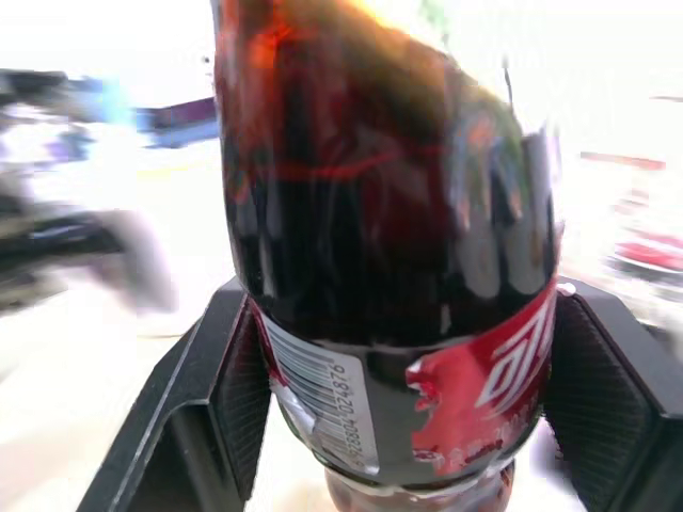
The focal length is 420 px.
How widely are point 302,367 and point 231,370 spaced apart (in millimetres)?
12

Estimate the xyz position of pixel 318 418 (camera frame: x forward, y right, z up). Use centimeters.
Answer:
(6.2, -0.3, -2.4)

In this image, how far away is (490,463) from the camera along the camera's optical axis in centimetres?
6.6

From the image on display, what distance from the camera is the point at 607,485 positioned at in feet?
0.200

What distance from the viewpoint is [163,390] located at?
0.059 m

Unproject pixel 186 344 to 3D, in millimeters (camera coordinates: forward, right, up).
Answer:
(66, -24, -14)

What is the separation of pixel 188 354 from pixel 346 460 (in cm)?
3.0

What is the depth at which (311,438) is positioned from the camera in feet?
0.218

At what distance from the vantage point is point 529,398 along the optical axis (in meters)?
0.064

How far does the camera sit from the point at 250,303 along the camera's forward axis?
67mm

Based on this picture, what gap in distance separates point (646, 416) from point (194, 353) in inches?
2.50

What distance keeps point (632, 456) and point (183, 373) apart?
64 mm

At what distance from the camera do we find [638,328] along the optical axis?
6.5 centimetres

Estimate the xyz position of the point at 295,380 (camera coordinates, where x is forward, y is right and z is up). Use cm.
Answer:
(6.1, -0.6, -1.8)

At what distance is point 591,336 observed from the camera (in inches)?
2.54

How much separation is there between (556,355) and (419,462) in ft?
0.101

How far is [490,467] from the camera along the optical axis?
0.220 ft
